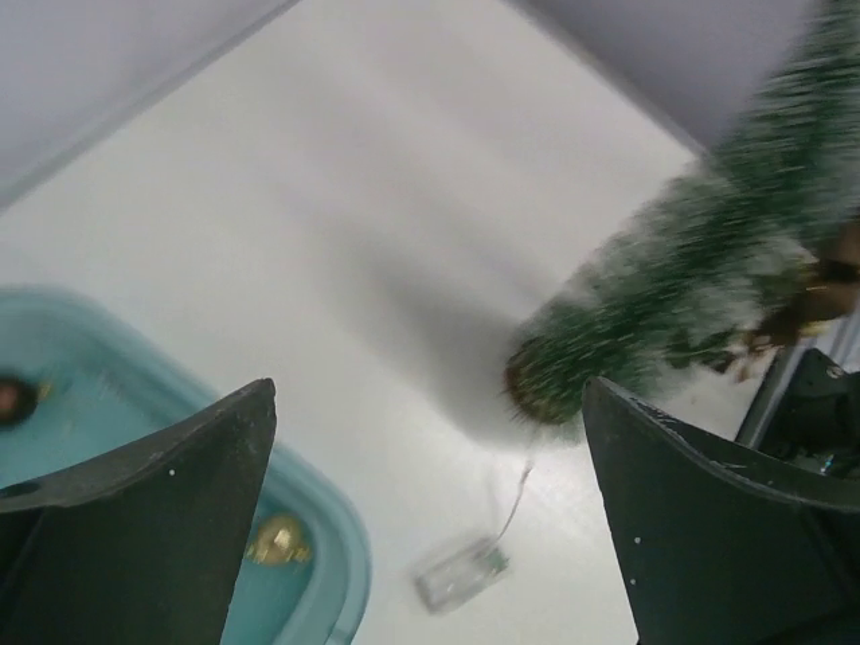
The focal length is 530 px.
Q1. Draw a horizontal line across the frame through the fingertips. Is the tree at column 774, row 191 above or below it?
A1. Above

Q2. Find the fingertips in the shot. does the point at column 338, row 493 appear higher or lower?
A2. Lower

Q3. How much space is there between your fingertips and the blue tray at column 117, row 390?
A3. 399 mm

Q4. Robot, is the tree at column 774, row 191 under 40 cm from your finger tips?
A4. Yes

